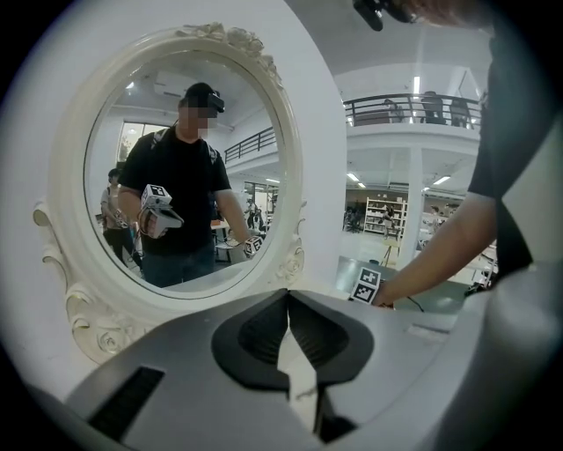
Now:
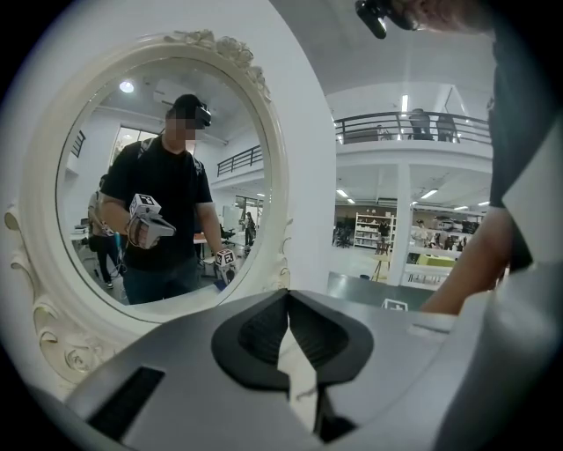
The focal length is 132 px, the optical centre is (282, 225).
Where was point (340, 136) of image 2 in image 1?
[350, 118]
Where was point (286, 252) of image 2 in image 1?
[300, 233]
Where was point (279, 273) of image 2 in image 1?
[294, 252]
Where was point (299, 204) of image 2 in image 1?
[312, 188]
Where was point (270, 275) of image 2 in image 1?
[286, 254]
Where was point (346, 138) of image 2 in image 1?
[356, 120]
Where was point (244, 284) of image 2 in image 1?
[263, 262]
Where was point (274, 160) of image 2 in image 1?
[287, 146]
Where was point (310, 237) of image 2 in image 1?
[322, 220]
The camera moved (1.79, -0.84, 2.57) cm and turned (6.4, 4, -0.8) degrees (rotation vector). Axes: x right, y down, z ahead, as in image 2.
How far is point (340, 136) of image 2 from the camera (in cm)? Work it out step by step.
Match in image 1: (350, 118)
Lens distortion: too large to triangulate
Depth ≈ 271.0 cm
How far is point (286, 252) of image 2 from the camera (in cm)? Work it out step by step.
Match in image 1: (300, 233)
Lens distortion: small
Corrected for the turn = (300, 233) rotated by (-6.4, -4, 0.8) degrees = (291, 248)
Shift in x = 291 - 286 = 5 px, too small to triangulate
Depth ≈ 44.1 cm
